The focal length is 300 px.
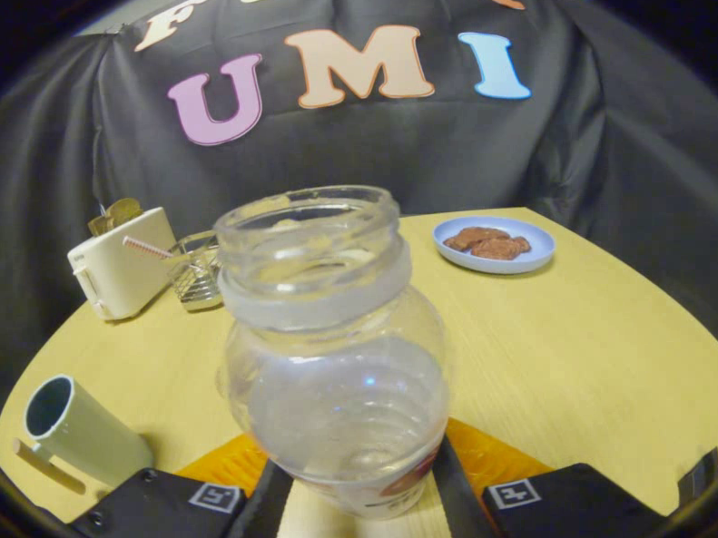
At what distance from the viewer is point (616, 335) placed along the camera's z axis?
0.223 meters

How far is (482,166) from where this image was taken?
70.4cm

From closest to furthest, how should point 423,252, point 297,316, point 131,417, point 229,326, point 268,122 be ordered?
point 297,316 → point 131,417 → point 229,326 → point 423,252 → point 268,122

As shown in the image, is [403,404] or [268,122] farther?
[268,122]

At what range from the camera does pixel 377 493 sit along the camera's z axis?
0.073m

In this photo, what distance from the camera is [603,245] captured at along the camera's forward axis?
693 millimetres

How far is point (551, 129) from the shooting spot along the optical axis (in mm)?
609

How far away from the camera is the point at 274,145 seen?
2.382ft

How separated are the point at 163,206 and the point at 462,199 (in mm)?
907

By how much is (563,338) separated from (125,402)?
0.477m

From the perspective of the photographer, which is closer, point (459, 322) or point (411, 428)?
point (411, 428)

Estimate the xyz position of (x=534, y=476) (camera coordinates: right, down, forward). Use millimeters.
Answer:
(55, 72, 58)

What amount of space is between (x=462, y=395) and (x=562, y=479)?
0.159 metres

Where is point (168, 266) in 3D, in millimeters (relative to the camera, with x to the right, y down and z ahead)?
(-261, -12, 349)

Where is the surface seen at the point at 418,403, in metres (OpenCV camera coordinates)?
(0.015, 0.040, 0.069)

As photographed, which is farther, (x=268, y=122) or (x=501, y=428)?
(x=268, y=122)

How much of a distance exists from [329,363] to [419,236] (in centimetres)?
49.1

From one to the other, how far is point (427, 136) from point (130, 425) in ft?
2.833

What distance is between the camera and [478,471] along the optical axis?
2.93 inches

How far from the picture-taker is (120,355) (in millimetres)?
305

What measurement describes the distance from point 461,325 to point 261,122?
0.764 m

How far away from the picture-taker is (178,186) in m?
0.777

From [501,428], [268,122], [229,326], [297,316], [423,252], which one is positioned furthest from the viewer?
[268,122]
